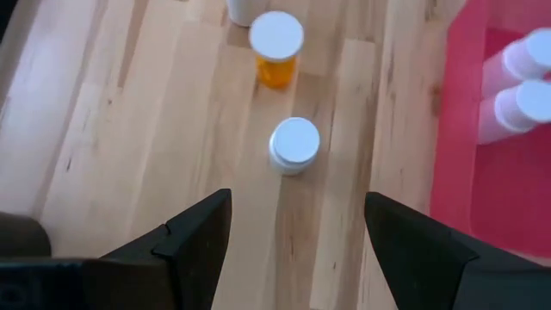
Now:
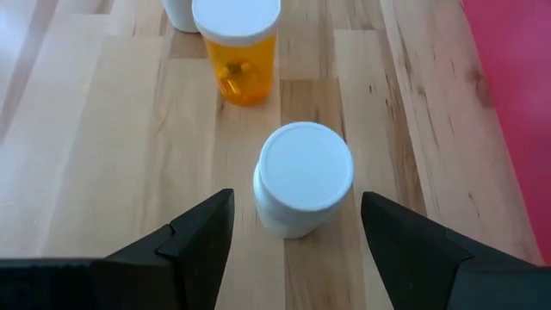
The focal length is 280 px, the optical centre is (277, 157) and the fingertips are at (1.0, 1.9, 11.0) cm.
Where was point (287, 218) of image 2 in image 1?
[284, 165]
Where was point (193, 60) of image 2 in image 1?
[242, 49]
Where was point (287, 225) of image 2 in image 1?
[284, 169]
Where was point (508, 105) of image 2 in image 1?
[448, 117]
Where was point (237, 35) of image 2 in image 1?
[274, 57]
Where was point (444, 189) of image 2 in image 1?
[386, 165]
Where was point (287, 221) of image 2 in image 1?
[284, 167]
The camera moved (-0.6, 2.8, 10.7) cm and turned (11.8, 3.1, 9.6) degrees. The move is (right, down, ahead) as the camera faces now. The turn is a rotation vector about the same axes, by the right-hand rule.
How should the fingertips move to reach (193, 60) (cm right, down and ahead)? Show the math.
Match in image 1: (242, 49)
Lens distortion: small
Corrected for the turn = (242, 49) rotated by (-11.8, -3.1, -9.6) degrees = (217, 118)
Shift in y = 118 - 60 = 58 px
Pixels from centre = 118 - 157 = -39 px
Depth = (focal length * move down - pixels from centre * move ahead) / shift = (280 * 2.8 - (-39) * 10.7) / 58 = (784 - (-417.3)) / 58 = 1201.3 / 58 = 20.7 cm
Right of the camera = (x - centre x) * depth / focal length = (193 - 277) * 20.7 / 280 = -6.2 cm
Down from the camera = (y - centre y) * depth / focal length = (60 - 157) * 20.7 / 280 = -7.2 cm
Offset = (right, down, depth) - fingertips = (-6.2, -7.2, 20.7) - (1.0, 1.9, 11.0) = (-7.2, -9.1, 9.7) cm
Between the fingers? no
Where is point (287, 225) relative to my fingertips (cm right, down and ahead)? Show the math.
Match in image 1: (284, 169)
Lens distortion: small, but the parallax is too slight for a reliable depth
Estimated depth ≈ 12.0 cm
Right of the camera = (x - centre x) * depth / focal length = (287 - 277) * 12.0 / 280 = 0.4 cm
Down from the camera = (y - centre y) * depth / focal length = (225 - 157) * 12.0 / 280 = 2.9 cm
Offset = (right, down, depth) - fingertips = (0.4, 2.9, 12.0) - (1.0, 1.9, 11.0) = (-0.6, 1.0, 1.0) cm
Between the fingers? maybe
